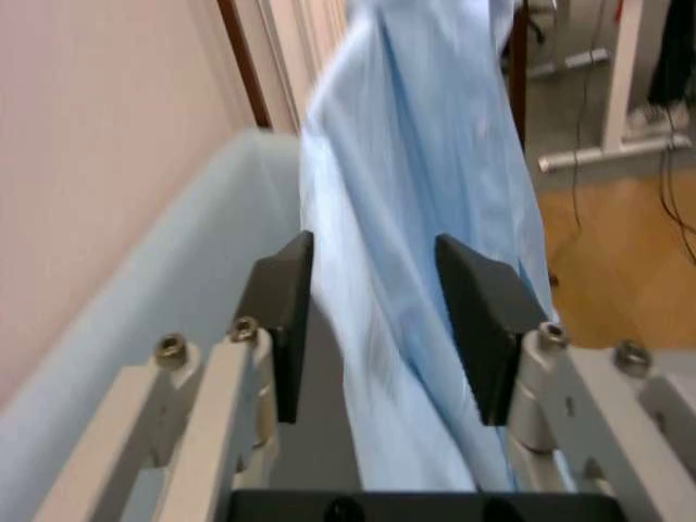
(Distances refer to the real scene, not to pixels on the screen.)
* **Euclidean the spot at (589, 226)–the spot at (589, 186):** 0.2 m
* **distance the wooden floor at (620, 261) to the spot at (617, 147):** 0.6 m
* **the wooden floor at (620, 261) depth estimate:** 1.2 m
* **3D dist the spot at (676, 152) to the spot at (612, 322):** 0.8 m
* **depth at the spot at (589, 186):** 1.5 m
* **measured depth of the spot at (639, 134):** 1.6 m
* **depth at the spot at (676, 152):** 1.5 m
* **the spot at (612, 322) distance to camera:** 1.1 m
